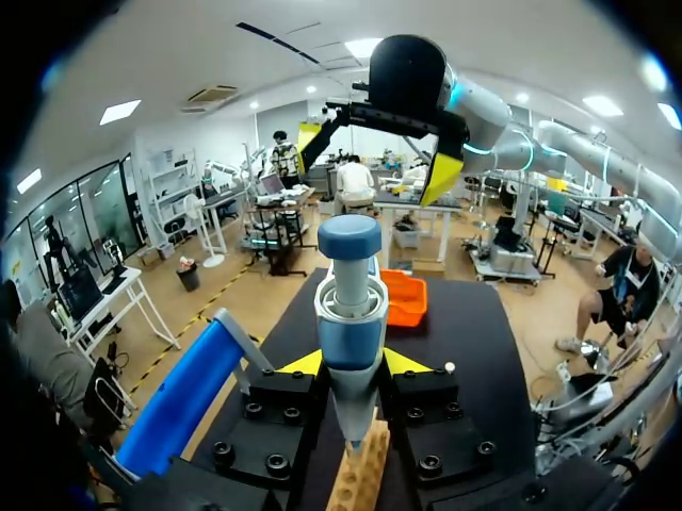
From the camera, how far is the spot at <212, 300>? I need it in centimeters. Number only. 195.1
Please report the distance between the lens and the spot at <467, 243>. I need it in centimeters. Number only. 238.7
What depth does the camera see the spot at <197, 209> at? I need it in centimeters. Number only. 229.3
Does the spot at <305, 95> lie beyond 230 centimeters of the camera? yes
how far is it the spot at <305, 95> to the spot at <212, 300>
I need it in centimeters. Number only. 460.3
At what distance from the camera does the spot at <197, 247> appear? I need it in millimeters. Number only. 3165
